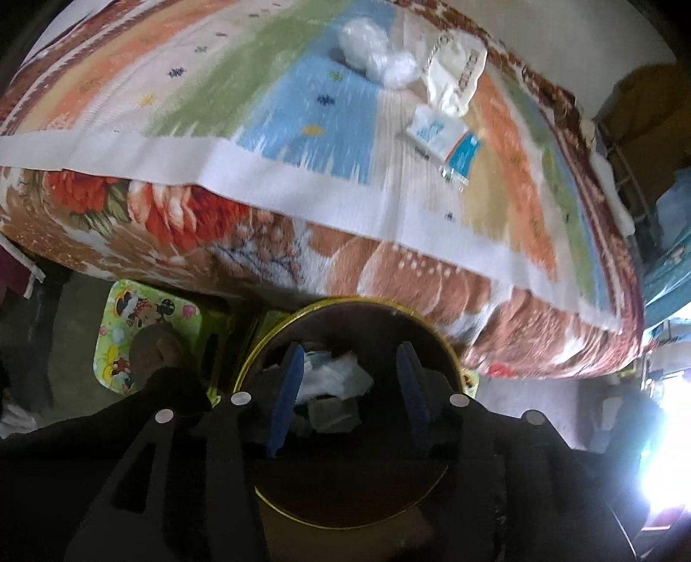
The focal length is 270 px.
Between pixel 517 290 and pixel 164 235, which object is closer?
pixel 164 235

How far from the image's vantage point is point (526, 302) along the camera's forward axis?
0.897 feet

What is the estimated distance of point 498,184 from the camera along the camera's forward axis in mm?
304

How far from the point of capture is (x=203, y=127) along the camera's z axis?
17.4cm

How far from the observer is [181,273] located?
0.256 m

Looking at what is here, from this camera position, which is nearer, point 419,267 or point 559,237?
point 419,267

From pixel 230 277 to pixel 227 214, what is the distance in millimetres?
76

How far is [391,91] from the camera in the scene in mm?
280

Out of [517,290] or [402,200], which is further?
[517,290]

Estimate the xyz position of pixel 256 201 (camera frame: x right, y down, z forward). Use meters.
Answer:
(-0.069, -0.063, 0.181)

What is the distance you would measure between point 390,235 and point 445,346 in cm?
14.0

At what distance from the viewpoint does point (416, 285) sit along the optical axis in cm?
23.5

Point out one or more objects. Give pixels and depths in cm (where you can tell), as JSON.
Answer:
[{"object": "clear crumpled plastic bag", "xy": [378, 59]}, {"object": "green cartoon mat", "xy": [121, 331]}, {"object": "bin", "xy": [334, 381]}, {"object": "white printed pouch", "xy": [454, 71], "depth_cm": 25.8}, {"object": "blue-and-white packet", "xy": [445, 138], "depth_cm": 27.7}]

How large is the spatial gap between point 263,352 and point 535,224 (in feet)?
1.341

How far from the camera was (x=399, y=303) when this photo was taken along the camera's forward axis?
25.1 centimetres

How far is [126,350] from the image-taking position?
34.8 centimetres

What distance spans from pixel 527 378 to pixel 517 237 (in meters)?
0.357

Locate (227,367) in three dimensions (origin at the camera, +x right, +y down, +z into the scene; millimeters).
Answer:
(-302, 201, 586)
